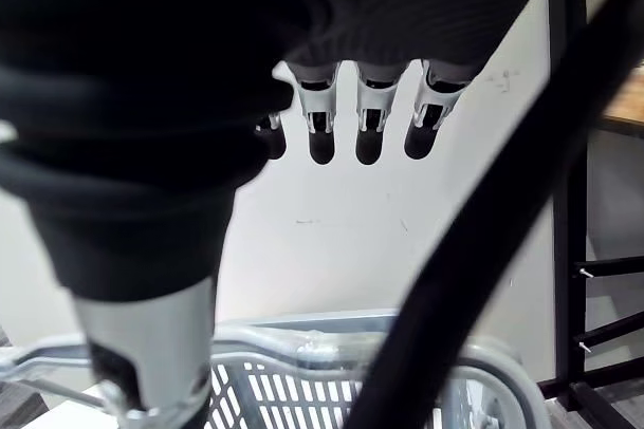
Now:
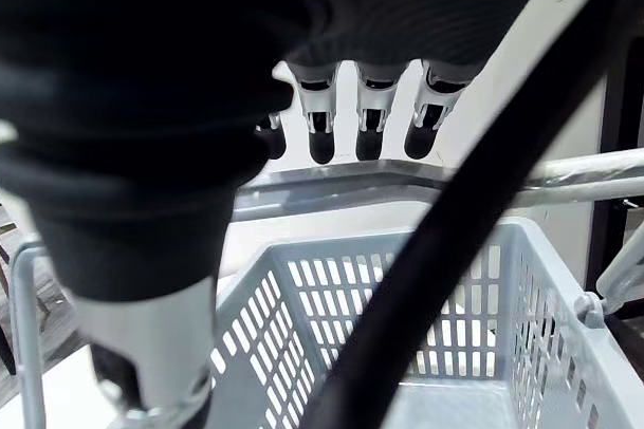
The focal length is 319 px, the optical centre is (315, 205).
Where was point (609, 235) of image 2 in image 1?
[571, 302]
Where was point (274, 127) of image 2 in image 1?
on the gripper
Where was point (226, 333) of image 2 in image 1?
hidden
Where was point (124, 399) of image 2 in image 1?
on the gripper
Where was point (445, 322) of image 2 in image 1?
hidden
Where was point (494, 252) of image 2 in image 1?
hidden
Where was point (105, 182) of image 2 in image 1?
on the gripper
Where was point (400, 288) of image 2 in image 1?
on the gripper
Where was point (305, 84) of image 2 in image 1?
on the gripper
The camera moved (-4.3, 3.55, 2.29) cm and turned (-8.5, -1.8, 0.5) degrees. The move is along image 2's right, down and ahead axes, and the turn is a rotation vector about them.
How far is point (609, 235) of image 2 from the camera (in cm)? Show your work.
Match in image 1: (571, 302)
Lens distortion: small
With the camera's turn undone = (571, 302) rotated by (8.5, 1.8, -0.5) degrees = (580, 252)
Shift in x = 580 − 609 = -29 px
Pixels from centre = 580 − 315 = 265 px
Depth = (focal length × move right − pixels from centre × move ahead) ÷ shift = (319 × (-4.3) − 265 × 2.29) ÷ (-29) = (-1371.7 − 606.85) ÷ (-29) = -1978.55 ÷ (-29) = 68.2 cm
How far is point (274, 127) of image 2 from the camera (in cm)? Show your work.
Match in image 1: it moves with the camera, so can't triangulate
Depth by eye ≈ 16.5 cm
